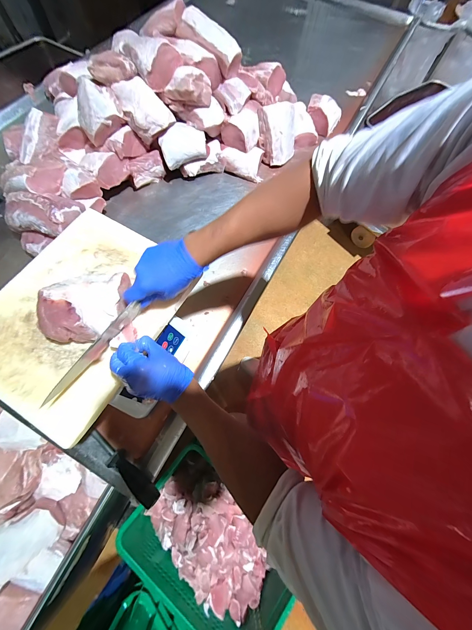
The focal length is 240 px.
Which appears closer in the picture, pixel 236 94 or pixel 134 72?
pixel 134 72

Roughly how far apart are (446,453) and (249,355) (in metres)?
1.362

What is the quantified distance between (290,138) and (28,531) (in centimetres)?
133.3

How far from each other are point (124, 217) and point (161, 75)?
1.310 feet

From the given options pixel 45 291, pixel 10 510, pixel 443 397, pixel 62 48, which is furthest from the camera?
pixel 62 48

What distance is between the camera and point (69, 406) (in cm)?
39.5

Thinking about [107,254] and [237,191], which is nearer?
[107,254]

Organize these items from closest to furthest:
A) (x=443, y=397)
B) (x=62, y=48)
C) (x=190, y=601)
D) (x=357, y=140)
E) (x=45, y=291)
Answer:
(x=443, y=397) → (x=357, y=140) → (x=45, y=291) → (x=190, y=601) → (x=62, y=48)

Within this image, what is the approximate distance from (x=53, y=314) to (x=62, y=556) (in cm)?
68.1

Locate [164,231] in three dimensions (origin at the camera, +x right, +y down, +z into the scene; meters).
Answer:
(-0.223, -0.259, 0.746)

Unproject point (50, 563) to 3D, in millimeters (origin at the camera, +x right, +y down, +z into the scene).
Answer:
(-479, 639, 619)

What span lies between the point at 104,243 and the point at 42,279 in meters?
0.136

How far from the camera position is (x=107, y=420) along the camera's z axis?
1.782 feet

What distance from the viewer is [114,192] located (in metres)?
0.766

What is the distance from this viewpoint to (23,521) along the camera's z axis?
584 mm

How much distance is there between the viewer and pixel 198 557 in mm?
769

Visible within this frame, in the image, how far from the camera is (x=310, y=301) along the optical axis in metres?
1.609

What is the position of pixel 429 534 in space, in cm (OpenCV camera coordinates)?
(9.6, 10.8, 11.8)

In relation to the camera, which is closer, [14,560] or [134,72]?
[14,560]

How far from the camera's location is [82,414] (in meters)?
0.392

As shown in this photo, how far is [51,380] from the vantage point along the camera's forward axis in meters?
0.405

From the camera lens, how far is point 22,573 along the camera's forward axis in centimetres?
59.6

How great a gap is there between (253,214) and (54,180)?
63.8cm
